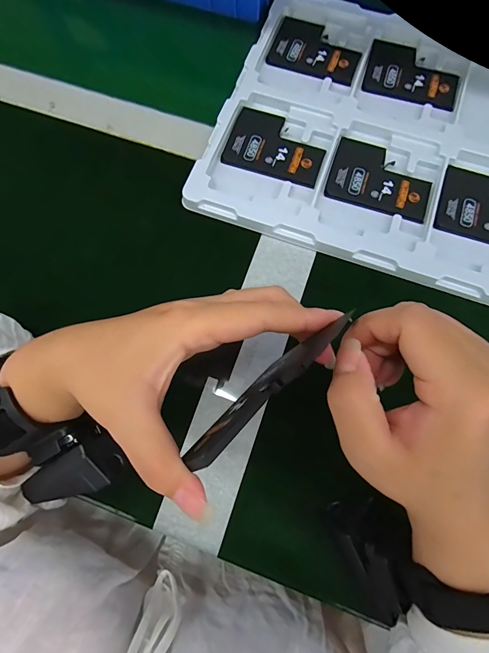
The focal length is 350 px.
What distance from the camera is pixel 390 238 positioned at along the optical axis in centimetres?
30.2

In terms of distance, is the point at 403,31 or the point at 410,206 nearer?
the point at 410,206

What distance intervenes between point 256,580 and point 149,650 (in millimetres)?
107

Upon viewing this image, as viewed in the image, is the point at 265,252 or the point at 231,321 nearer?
the point at 231,321

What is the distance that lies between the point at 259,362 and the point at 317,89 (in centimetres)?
28.6

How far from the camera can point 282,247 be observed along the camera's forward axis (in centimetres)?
31.2

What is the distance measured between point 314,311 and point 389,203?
19.7 cm

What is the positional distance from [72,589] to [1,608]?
0.032 m

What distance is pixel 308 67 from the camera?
0.367 meters

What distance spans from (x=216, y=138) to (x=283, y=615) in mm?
381

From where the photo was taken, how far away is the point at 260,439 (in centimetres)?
27.1

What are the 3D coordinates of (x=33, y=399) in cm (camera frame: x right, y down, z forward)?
(-11.9, 4.1, 19.7)

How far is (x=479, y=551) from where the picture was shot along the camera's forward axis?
0.167 metres

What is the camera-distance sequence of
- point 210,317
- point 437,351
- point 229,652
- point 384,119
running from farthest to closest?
point 384,119, point 229,652, point 210,317, point 437,351

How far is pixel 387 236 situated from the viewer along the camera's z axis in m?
0.303

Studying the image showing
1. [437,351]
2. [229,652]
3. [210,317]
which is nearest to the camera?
[437,351]

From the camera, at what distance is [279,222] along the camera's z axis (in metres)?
0.302

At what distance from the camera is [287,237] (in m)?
0.305

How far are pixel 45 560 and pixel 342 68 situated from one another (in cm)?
48.7

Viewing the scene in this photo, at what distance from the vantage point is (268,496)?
25.9 centimetres

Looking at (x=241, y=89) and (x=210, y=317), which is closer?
(x=210, y=317)

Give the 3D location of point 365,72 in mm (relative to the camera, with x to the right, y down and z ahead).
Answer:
(125, -262, 361)

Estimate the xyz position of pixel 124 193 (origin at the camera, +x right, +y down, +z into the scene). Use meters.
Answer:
(-0.117, -0.129, 0.340)
